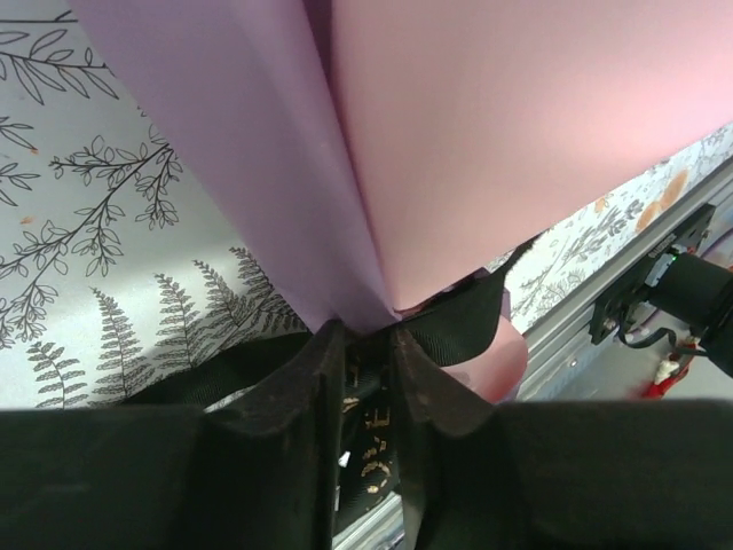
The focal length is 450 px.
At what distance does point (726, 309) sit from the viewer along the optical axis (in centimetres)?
40.1

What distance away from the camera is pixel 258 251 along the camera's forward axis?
0.129 metres

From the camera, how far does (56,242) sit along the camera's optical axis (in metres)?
0.121

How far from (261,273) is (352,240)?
0.066 metres

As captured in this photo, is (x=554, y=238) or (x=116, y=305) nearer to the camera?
(x=116, y=305)

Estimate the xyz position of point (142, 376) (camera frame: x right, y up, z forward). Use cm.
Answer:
(-7.8, -3.6, 15.8)

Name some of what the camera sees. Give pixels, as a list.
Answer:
- paper (459, 149)

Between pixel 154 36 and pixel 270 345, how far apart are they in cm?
12.5

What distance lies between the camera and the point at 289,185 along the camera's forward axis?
10.3 centimetres

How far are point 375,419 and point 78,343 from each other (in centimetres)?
9.7

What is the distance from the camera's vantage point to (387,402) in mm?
147

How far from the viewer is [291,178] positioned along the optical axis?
3.98 inches

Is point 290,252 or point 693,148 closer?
point 290,252

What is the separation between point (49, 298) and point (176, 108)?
0.073 meters

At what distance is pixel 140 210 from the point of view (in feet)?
0.427

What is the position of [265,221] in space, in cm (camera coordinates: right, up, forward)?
(-2.5, 1.4, 11.6)

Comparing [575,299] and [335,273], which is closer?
[335,273]

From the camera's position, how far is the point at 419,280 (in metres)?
0.121
